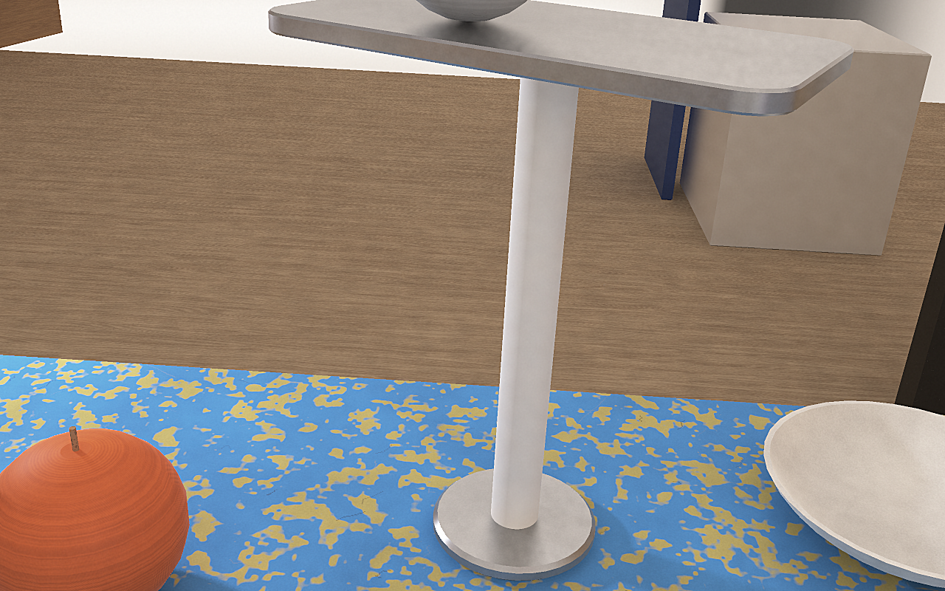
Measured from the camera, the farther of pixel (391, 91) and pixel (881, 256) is pixel (391, 91).
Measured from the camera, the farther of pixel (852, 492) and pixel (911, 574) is pixel (852, 492).
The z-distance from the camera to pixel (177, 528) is 14.8 inches.
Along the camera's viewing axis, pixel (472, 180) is 126.0 inches out.
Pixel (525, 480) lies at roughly 16.8 inches from the camera.
